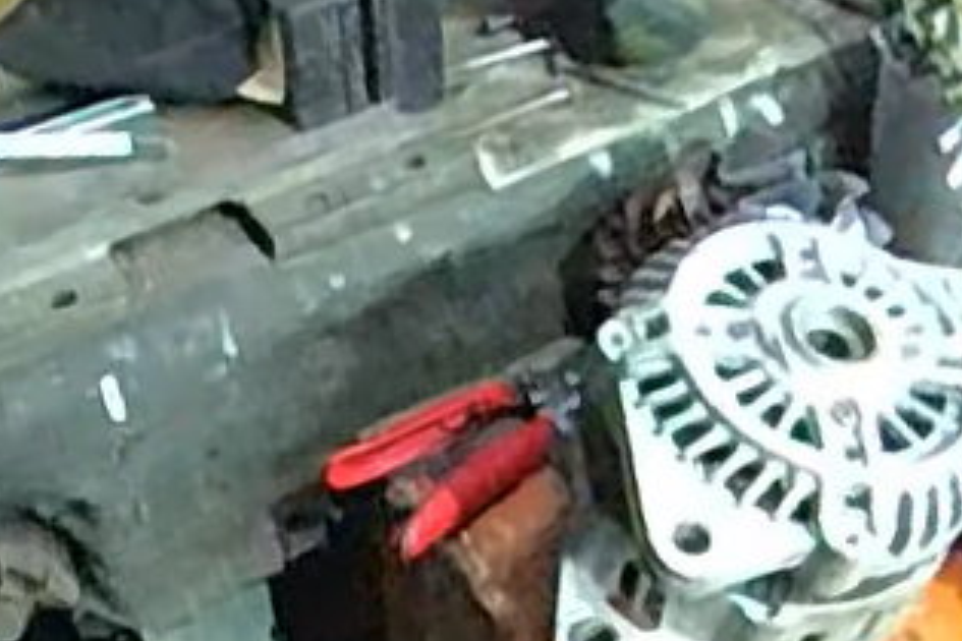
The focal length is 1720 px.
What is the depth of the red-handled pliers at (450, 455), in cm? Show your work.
Edges: (324, 484), (578, 380)
Real span across the line of sight ≈ 11.3 cm
Span in pixels = √((578 - 324)² + (484 - 380)²) = 274 px
Distance from the camera = focal length × real span / span in pixels = 1720 × 11.3 / 274 = 70.9 cm
